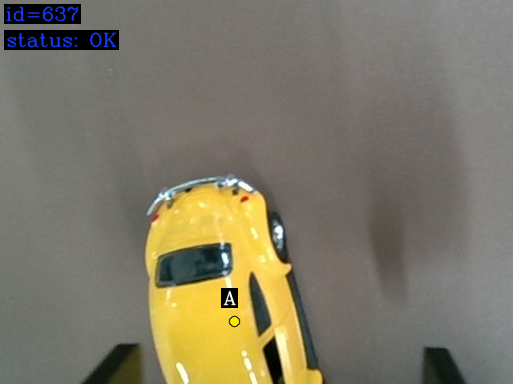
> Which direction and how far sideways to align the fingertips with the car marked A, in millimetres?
Left: 15 millimetres.
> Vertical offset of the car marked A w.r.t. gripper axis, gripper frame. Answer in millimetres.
Up: 18 millimetres.
